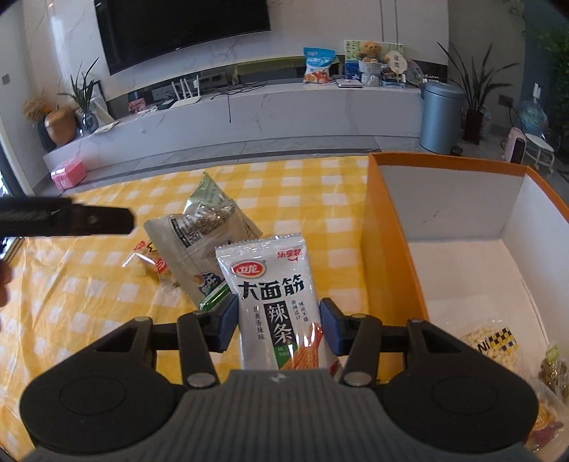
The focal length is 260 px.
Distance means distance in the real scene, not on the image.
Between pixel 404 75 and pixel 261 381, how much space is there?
1799mm

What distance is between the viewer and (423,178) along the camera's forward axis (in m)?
0.233

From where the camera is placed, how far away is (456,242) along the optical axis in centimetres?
27.5

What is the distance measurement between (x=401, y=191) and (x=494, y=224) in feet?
0.507

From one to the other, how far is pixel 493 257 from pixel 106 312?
471mm

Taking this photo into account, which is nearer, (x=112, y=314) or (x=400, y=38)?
(x=112, y=314)

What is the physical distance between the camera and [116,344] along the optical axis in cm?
6.7

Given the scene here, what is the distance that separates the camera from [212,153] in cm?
153.3

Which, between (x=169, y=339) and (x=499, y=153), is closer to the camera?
(x=169, y=339)

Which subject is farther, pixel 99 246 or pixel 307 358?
pixel 99 246

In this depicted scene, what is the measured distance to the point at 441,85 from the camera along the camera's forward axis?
1.084 metres

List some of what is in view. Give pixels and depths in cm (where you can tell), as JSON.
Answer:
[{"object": "checked tablecloth", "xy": [89, 284], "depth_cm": 29.7}, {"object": "sunflower-seed bag", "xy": [199, 241], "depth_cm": 24.4}, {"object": "green roll", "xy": [215, 300]}, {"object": "clear cookie bag", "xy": [149, 261]}, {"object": "white spicy-strip packet", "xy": [275, 302], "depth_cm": 13.2}, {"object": "orange box", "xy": [387, 248], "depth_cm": 17.5}]

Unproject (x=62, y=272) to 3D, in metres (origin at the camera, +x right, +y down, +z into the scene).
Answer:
(-0.351, 0.053, 0.322)

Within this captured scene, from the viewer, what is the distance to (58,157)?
5.618 ft

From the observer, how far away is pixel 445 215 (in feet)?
0.850

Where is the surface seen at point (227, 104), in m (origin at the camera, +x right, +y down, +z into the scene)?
(-0.315, -0.802, 1.431)

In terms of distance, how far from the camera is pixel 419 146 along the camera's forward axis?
135.2cm

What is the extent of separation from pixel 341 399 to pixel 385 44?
1859 mm
